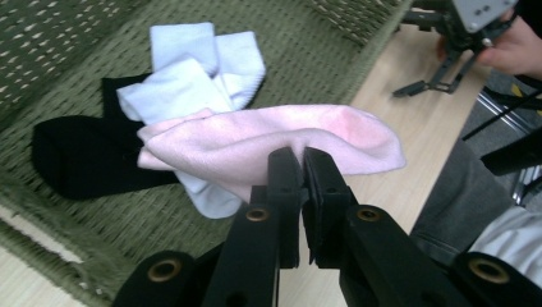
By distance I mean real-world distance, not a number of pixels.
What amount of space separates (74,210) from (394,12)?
1.244 feet

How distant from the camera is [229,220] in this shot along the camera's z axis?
292mm

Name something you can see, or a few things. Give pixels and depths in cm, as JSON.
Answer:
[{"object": "pink sock", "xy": [275, 142], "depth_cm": 13.1}, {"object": "black sock", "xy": [76, 154], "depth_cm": 26.0}]

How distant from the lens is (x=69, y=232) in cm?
21.1

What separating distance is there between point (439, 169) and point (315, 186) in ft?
1.177

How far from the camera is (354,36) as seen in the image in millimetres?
369

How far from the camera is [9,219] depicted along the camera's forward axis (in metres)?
0.251

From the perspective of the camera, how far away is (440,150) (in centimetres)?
38.1

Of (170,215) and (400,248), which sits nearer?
(400,248)

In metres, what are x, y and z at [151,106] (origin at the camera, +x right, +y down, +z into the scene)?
(-0.118, -0.046, 0.273)

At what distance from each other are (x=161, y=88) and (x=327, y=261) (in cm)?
24.8

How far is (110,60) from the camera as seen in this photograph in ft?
0.975

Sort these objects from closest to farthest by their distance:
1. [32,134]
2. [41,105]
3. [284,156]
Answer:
1. [284,156]
2. [32,134]
3. [41,105]

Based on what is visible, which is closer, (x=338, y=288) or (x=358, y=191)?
(x=338, y=288)

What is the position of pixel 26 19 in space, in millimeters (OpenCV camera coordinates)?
(-203, -111, 228)

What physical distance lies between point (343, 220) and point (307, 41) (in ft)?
1.074

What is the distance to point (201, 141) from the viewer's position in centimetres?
15.4

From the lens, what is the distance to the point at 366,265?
61mm
